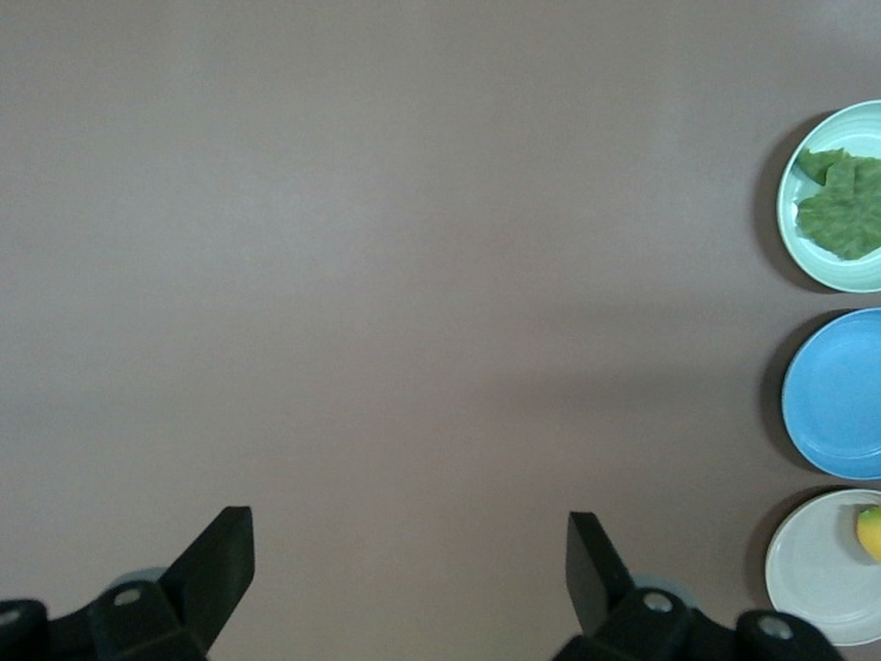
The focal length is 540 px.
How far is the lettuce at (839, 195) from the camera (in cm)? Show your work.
Actual span ≈ 11.3 cm
Edges: (839, 150), (839, 258)
Span in the image = 258 − 150 = 108 px
Distance = focal length × actual span ÷ span in the image = 540 × 11.3 ÷ 108 = 56.5 cm
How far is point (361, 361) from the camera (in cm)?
61.0
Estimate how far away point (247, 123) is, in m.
0.573
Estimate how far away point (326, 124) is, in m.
0.574
